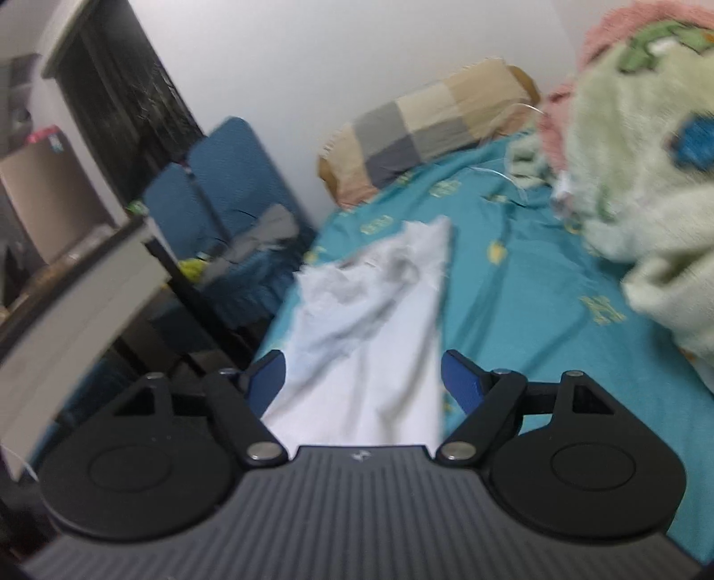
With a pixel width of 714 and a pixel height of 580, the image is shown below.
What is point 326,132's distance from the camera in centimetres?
122.8

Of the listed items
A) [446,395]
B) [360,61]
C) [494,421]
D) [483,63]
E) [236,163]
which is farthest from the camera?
[236,163]

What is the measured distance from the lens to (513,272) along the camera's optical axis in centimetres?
41.2

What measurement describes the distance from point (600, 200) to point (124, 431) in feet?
1.304

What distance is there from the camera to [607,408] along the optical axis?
6.2 cm

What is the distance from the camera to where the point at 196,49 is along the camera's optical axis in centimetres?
107.6

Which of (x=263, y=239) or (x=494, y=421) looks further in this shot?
(x=263, y=239)

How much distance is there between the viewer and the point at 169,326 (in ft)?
4.122

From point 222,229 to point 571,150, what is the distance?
1.443 metres

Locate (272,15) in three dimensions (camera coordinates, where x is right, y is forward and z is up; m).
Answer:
(-0.360, 0.974, 1.034)

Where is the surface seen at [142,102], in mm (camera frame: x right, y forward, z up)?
(-1211, 1329, 958)

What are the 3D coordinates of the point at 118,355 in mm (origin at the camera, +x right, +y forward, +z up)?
(-1171, 1242, -374)

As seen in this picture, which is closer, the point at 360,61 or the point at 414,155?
the point at 414,155

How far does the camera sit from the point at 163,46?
1065 mm

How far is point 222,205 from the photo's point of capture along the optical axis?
1404 mm

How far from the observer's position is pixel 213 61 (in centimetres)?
111.0

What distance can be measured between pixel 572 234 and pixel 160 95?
6.037 ft

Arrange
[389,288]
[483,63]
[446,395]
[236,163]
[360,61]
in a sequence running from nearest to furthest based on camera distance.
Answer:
[446,395]
[389,288]
[483,63]
[360,61]
[236,163]

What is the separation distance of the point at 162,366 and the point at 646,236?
2.092 m

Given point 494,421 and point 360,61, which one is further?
point 360,61

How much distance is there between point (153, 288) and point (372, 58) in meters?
1.065

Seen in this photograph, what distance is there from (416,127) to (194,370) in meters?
1.459

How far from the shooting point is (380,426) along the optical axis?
281 millimetres
